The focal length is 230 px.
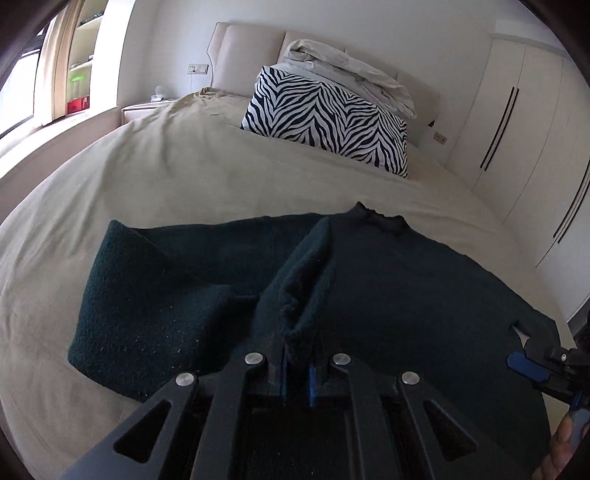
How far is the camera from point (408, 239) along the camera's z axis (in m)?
0.357

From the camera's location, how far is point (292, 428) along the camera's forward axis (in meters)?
0.128

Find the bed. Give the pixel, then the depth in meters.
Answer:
[184,177], 0.328 meters

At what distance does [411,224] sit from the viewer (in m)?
0.417

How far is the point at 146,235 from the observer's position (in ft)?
0.690

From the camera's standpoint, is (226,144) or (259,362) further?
(226,144)

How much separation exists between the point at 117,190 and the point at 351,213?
1.209ft

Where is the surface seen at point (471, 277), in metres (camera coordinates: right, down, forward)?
(0.331, 0.040, 0.331)

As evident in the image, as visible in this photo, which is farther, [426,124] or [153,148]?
[426,124]

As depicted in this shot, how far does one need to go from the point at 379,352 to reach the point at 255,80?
1747mm

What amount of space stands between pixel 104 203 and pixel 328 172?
0.448 meters

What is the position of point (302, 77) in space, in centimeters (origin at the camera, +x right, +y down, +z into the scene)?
(2.3, -60.8, 60.1)

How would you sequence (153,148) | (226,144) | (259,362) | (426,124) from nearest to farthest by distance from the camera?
1. (259,362)
2. (153,148)
3. (226,144)
4. (426,124)

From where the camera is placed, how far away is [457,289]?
0.296 metres

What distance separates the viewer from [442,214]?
1.714 feet

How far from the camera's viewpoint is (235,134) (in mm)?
551

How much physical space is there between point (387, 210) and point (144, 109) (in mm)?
1675

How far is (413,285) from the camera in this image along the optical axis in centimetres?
27.6
